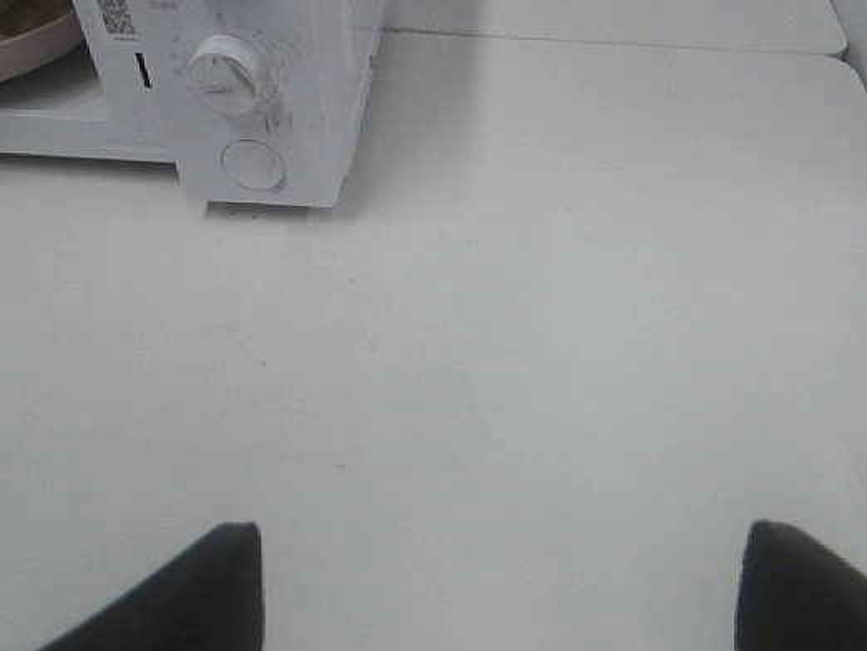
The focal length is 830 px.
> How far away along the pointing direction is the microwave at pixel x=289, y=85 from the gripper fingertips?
It's 0.377 m.
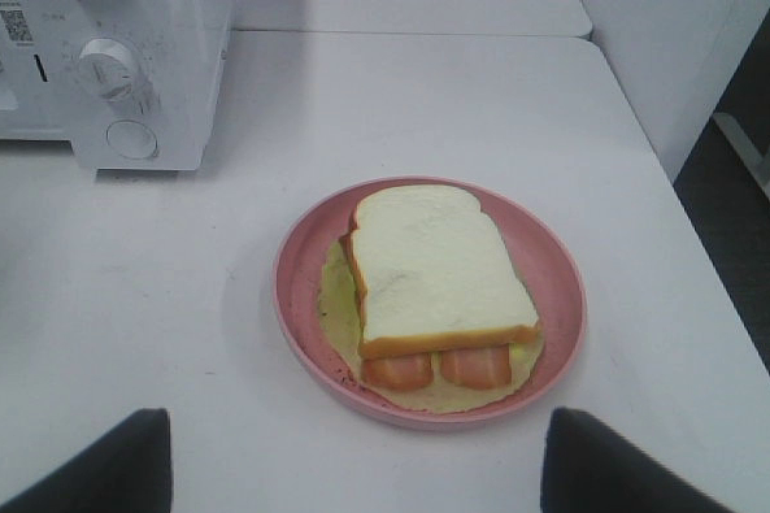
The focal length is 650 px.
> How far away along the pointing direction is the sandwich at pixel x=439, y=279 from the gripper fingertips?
It's 0.270 m.
